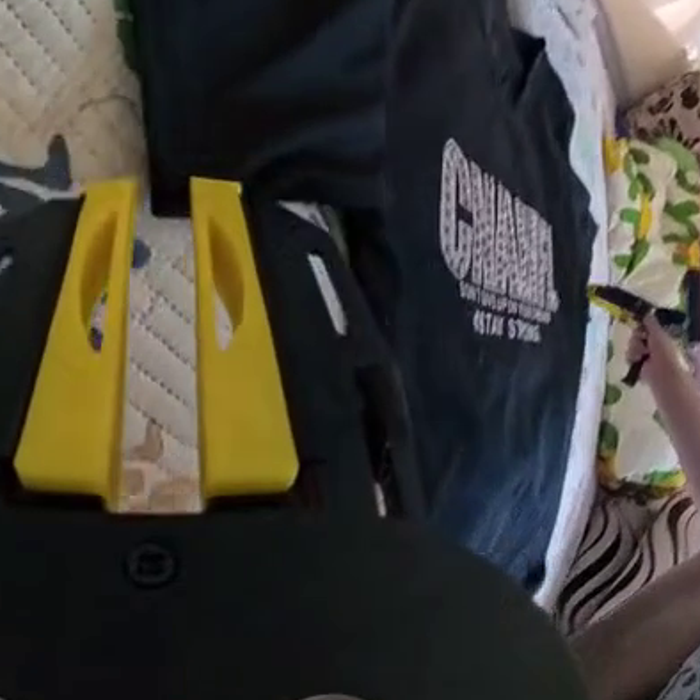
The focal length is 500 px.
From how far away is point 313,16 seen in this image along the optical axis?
0.773 feet

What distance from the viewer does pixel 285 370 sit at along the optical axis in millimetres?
82

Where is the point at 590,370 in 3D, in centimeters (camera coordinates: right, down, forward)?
(46.7, 6.6, 97.0)

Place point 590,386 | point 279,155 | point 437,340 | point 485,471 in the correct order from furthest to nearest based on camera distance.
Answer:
point 590,386
point 485,471
point 437,340
point 279,155

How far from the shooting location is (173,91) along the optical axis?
0.590ft

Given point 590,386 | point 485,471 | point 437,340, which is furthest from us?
point 590,386

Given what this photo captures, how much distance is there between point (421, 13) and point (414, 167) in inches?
5.63

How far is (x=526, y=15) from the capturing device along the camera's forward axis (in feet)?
1.873

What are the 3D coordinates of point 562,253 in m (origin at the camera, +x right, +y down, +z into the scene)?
(0.298, -0.111, 0.682)

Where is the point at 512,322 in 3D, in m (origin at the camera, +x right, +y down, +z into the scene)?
(0.166, -0.020, 0.521)

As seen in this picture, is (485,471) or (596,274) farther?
(596,274)

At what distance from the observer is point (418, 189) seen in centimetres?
35.3

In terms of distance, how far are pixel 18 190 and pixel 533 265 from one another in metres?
0.560

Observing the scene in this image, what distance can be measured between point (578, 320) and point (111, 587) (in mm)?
793

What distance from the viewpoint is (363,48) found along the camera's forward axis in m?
0.260

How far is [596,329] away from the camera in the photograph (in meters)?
1.002

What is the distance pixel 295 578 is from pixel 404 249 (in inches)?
11.79

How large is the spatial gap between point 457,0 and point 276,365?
0.465m

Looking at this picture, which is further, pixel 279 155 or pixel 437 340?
pixel 437 340

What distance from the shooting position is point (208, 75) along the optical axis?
19.6cm

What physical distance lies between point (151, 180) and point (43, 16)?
8.1 centimetres

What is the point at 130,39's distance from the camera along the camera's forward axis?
0.539 feet

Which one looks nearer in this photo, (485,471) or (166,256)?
(166,256)
